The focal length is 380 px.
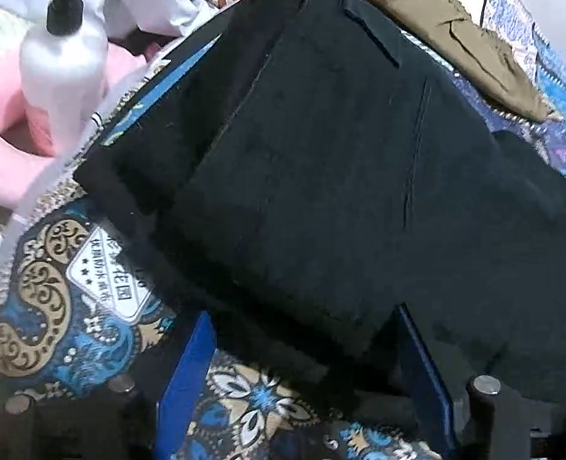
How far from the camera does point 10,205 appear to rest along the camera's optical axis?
0.25 m

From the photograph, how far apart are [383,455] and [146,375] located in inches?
3.91

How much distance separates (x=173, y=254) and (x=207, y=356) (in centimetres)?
3.2

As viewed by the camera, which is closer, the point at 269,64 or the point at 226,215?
the point at 226,215

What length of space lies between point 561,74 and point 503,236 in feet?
2.59

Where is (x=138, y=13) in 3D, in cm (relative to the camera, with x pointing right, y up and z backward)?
(-14.3, 20.7, -30.3)

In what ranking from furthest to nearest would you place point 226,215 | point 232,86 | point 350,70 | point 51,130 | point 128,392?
point 51,130 > point 350,70 > point 232,86 > point 226,215 > point 128,392

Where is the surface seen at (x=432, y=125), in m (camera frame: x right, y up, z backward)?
(0.083, 0.058, -0.195)

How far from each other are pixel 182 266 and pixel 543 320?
0.595 ft

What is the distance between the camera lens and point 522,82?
0.45 m

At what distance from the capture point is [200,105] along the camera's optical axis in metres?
0.12

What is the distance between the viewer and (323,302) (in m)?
0.11

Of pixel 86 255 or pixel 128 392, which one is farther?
pixel 86 255

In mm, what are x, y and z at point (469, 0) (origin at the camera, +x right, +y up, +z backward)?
(345, 431, -551)

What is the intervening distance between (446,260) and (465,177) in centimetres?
6.5

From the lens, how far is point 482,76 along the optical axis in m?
0.40

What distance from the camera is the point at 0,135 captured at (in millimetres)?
258

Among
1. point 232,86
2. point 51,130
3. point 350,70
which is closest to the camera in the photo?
point 232,86

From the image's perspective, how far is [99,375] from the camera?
0.09 meters

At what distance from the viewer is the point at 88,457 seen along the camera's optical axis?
0.181 feet

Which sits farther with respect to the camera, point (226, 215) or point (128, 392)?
point (226, 215)

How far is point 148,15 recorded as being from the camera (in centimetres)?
30.1

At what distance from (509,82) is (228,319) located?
52.3 cm
